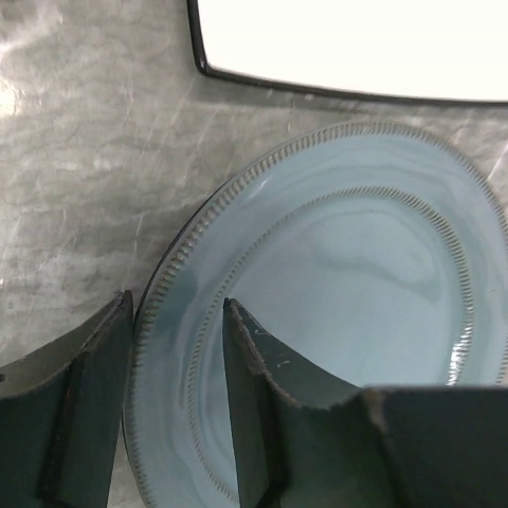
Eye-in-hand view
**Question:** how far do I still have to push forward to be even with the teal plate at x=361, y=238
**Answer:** 5.0 centimeters

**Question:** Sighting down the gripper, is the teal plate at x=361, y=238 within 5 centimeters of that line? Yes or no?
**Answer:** no

